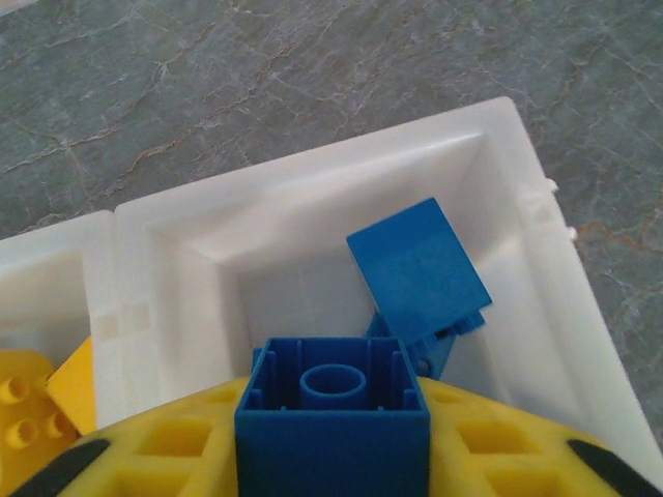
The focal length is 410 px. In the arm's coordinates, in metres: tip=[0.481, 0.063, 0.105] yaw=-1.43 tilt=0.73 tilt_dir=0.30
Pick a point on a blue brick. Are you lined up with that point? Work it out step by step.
Blue brick: pixel (332, 435)
Going straight down, the gripper lands at: (337, 397)
Gap right in the image: about 0.003 m
Gap up in the image: about -0.003 m
Image right, in the arm's axes = (cos(yaw), sin(yaw)) = (cos(-1.43), sin(-1.43)) = (0.140, -0.990)
Image up, in the arm's axes = (-sin(yaw), cos(yaw)) = (0.990, 0.140)
Move = gap right * image right + gap up * image up = 0.003 * (0.140, -0.990) + (-0.003) * (0.990, 0.140) = (-0.003, -0.003) m
Goal = tip + move = (0.481, 0.063) + (-0.003, -0.003) = (0.478, 0.060) m
Length of the move = sqrt((-0.003)^2 + (-0.003)^2) = 0.004 m
Lined up (within 0.02 m)? 0.004 < 0.02, so yes
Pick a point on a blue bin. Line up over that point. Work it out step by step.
Blue bin: pixel (342, 207)
Going straight down, the gripper lands at: (337, 397)
Gap right in the image: about -0.002 m
Gap up in the image: about 0.057 m
Image right, in the arm's axes = (cos(yaw), sin(yaw)) = (cos(-1.43), sin(-1.43)) = (0.140, -0.990)
Image up, in the arm's axes = (-sin(yaw), cos(yaw)) = (0.990, 0.140)
Move = gap right * image right + gap up * image up = -0.002 * (0.140, -0.990) + 0.057 * (0.990, 0.140) = (0.056, 0.010) m
Goal = tip + move = (0.481, 0.063) + (0.056, 0.010) = (0.537, 0.073) m
Length of the move = sqrt(0.056^2 + 0.010^2) = 0.057 m
Lined up already (within 0.02 m)? 0.057 >= 0.02, so no
